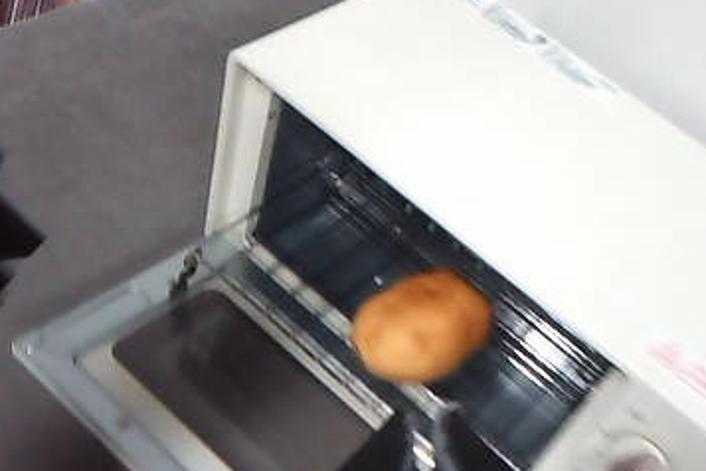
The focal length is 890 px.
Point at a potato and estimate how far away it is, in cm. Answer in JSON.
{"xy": [424, 325], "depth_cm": 51.9}
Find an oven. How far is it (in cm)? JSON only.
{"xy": [578, 220], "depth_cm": 49.8}
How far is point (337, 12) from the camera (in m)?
0.561
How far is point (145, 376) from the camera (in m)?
0.591
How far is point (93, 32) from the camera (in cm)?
79.3
